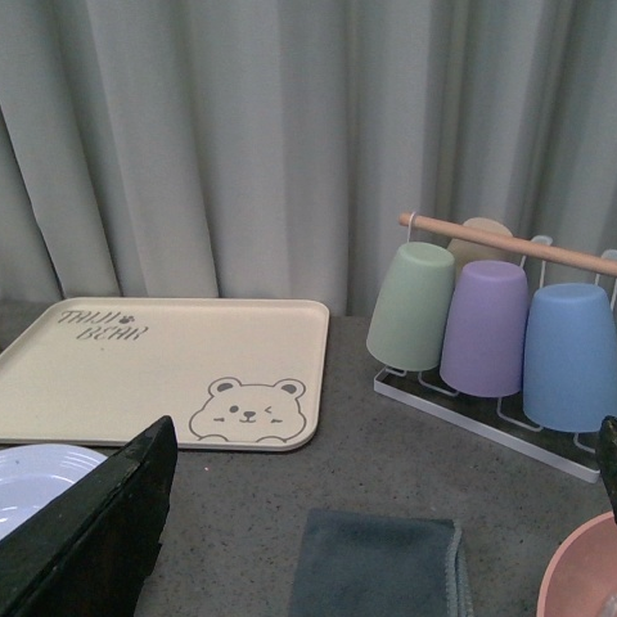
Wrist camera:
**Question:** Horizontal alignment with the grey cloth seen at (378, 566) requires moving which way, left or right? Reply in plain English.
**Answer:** Compared with the jaws, the grey cloth is off to the right.

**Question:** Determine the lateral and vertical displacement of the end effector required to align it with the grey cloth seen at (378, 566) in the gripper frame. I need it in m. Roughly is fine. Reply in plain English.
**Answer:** The sideways and vertical offset from the gripper's axis to the grey cloth seen at (378, 566) is 0.02 m right and 0.27 m down.

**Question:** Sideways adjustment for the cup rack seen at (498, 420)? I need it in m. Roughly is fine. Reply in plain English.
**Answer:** To line the gripper up with the cup rack seen at (498, 420), it needs to move 0.15 m right.

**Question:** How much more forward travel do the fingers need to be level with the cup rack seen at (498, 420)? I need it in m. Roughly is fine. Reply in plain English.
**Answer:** Along where the gripper points, the separation between its tips and the cup rack seen at (498, 420) is 0.30 m.

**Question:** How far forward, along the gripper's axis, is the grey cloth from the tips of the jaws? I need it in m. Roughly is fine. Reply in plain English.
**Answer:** The approach depth from the fingertips to the grey cloth is about 0.15 m.

